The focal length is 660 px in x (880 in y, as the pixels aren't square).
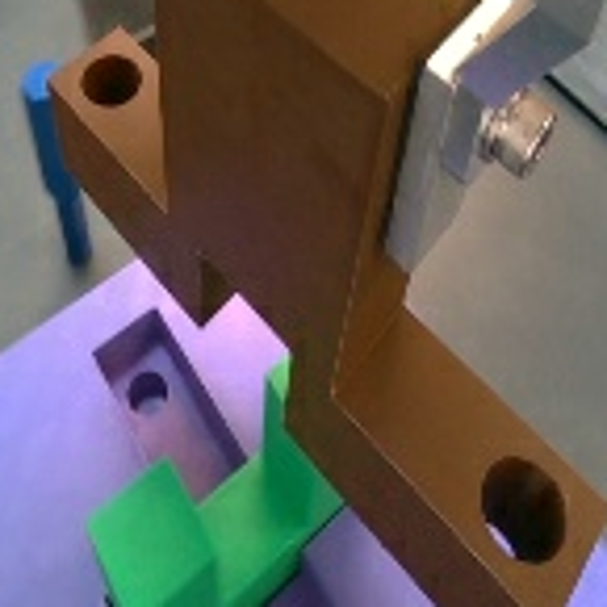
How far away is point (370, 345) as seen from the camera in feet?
0.579

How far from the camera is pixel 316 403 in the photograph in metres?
0.178

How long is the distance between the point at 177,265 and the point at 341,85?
0.099 m

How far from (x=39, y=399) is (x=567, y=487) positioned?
210mm

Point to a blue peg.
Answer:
(60, 161)

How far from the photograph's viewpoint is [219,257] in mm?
180

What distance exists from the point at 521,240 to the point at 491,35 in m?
0.327

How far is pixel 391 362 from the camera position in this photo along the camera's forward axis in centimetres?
17.8

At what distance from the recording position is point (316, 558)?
0.855ft

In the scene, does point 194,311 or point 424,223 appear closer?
point 424,223

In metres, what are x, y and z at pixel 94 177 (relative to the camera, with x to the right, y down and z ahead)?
(-0.072, -0.032, 0.219)

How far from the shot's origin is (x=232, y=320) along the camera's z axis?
30.7 cm

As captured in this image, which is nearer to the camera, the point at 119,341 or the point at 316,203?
the point at 316,203

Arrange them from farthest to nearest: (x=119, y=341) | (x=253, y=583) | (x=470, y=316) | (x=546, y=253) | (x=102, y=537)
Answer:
(x=546, y=253) → (x=470, y=316) → (x=119, y=341) → (x=253, y=583) → (x=102, y=537)

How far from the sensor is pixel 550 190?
1.434 feet

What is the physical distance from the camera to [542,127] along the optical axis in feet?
0.357

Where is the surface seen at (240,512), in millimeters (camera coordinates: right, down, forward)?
(-24, 60, 255)

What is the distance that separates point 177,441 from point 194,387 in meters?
0.020
